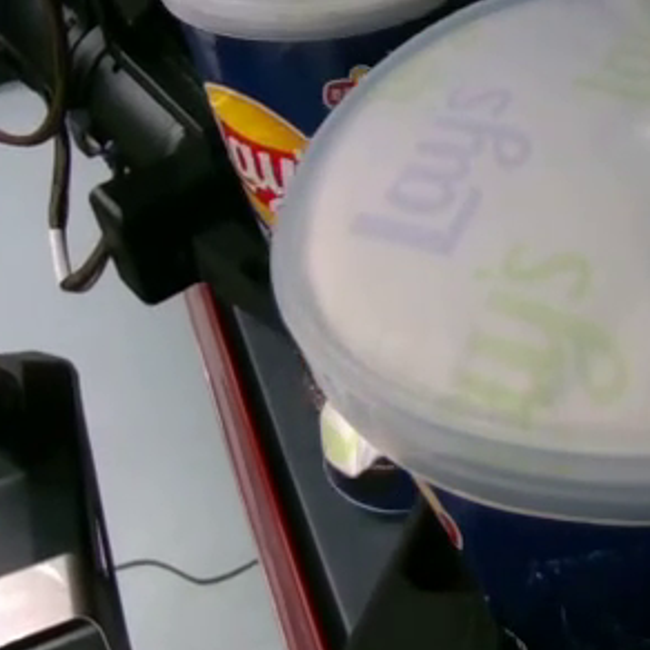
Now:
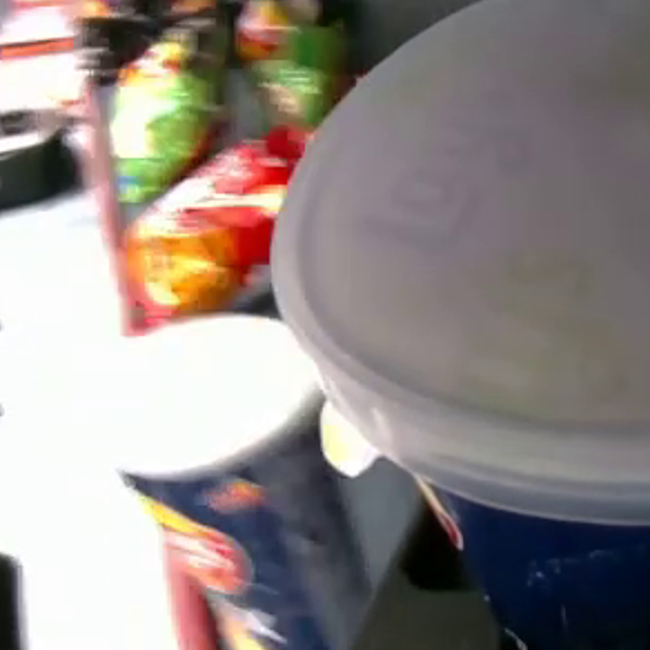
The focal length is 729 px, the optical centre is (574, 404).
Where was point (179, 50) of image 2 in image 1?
out of view
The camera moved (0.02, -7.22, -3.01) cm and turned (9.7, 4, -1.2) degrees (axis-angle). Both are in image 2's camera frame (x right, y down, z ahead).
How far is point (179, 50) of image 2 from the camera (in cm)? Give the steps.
Match in image 1: out of view, so can't triangulate
Depth by eye ≈ 69.6 cm
